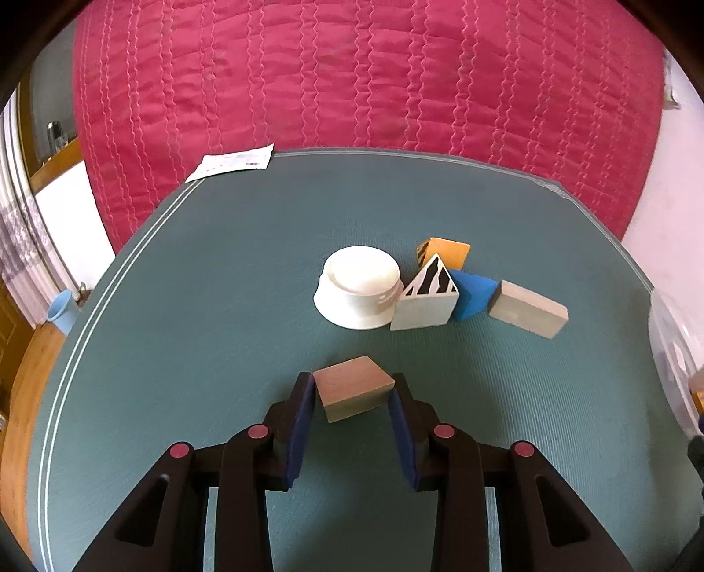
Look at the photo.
Trimming the picture strip by strip from its top, does the paper slip survive longer than the small brown wooden block at (355, 386)? no
Suppose a laser rangefinder on the camera measures both. Which reflection returns later, the paper slip or the small brown wooden block at (355, 386)? the paper slip
If detections are sorted by top-left-origin y in descending order, which comes first, the paper slip or the small brown wooden block at (355, 386)? the small brown wooden block
With +z pointing forward from the camera, does the paper slip have the greater z coordinate compared with the small brown wooden block at (355, 386)? yes
